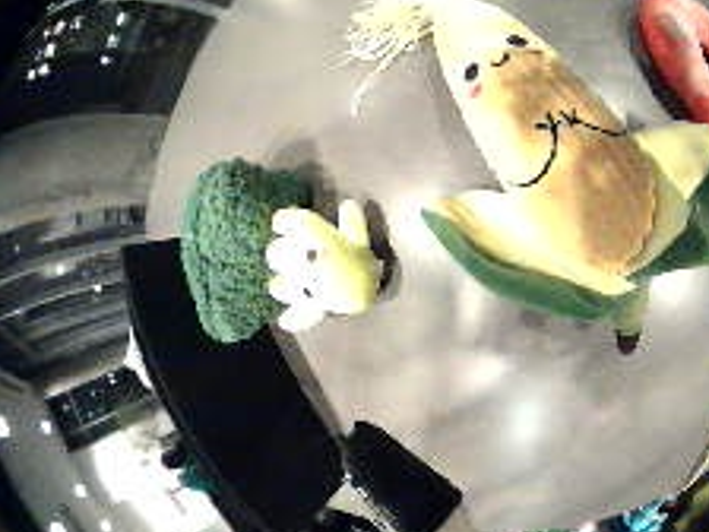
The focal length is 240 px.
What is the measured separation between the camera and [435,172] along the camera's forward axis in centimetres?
14.4

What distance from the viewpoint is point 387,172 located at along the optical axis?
6.46 inches

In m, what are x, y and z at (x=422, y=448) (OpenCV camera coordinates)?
(0.059, 0.177, 0.188)

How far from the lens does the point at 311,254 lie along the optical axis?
159 millimetres

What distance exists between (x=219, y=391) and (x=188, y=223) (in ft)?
0.531

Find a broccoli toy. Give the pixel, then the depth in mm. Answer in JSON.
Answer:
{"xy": [248, 251], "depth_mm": 170}

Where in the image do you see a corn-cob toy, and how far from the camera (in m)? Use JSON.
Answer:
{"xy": [558, 156], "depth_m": 0.058}

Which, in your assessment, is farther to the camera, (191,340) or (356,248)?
(191,340)

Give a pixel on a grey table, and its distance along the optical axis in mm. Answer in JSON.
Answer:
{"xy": [527, 403], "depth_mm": 126}

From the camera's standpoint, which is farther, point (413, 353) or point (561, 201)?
point (413, 353)

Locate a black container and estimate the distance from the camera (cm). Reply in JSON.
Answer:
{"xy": [248, 425], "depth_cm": 21.0}

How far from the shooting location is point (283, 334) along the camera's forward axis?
281 millimetres

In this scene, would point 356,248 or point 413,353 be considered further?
point 413,353

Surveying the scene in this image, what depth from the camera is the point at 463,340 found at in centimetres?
15.0

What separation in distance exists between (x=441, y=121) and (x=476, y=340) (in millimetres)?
149

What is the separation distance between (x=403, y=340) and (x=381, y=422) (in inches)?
4.19

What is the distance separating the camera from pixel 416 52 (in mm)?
132

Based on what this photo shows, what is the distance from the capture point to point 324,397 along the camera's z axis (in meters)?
0.258

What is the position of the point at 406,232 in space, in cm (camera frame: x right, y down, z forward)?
(3.6, -2.3, 16.3)

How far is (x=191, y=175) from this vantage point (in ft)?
1.248

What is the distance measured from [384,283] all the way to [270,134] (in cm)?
19.9
